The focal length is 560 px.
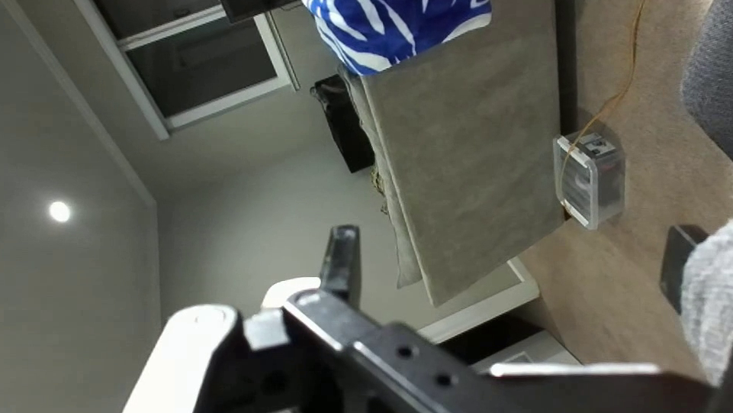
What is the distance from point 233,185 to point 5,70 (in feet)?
6.049

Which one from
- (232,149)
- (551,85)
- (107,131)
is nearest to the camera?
(551,85)

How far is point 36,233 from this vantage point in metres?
3.037

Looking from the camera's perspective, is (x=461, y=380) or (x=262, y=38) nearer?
(x=461, y=380)

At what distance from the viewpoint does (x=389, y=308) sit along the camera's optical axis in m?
3.526

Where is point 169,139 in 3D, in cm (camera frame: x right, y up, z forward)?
(-157.0, 54.2, 462.4)

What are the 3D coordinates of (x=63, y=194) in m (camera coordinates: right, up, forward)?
(-1.801, 0.075, 3.500)

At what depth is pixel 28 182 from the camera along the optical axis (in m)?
3.166

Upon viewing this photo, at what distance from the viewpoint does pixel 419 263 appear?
1.987 meters

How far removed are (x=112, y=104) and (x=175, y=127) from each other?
1.548 feet

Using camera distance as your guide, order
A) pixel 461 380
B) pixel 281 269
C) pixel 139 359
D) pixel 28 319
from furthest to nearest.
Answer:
pixel 281 269 → pixel 139 359 → pixel 28 319 → pixel 461 380

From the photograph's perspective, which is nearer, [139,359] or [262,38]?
[139,359]

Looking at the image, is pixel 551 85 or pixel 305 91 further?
pixel 305 91

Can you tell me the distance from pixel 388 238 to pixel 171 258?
1748 mm

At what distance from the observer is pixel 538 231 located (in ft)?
7.336

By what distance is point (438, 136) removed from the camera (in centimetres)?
172.0

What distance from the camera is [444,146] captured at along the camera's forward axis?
175.6 cm

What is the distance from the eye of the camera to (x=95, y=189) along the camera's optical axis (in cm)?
394.7

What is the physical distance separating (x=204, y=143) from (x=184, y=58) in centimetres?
68.7

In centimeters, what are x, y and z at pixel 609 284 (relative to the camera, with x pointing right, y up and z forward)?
(108.8, -35.0, 244.0)

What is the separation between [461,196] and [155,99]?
340.0 cm

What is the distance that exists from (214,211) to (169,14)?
5.067 ft

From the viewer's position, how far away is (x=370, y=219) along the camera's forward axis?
161.39 inches
